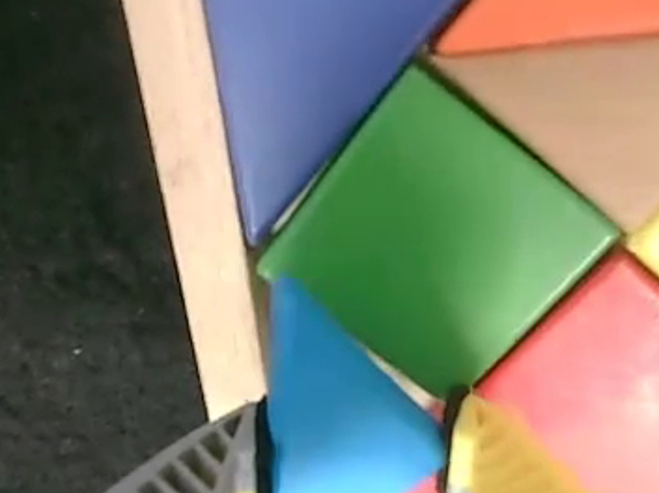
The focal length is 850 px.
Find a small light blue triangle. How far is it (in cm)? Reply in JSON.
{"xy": [329, 454], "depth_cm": 11.5}
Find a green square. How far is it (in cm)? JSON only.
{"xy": [441, 226], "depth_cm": 11.4}
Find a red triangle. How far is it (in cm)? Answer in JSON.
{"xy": [637, 408], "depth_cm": 12.3}
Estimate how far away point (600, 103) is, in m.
0.10
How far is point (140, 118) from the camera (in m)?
0.12
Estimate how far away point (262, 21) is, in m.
0.11
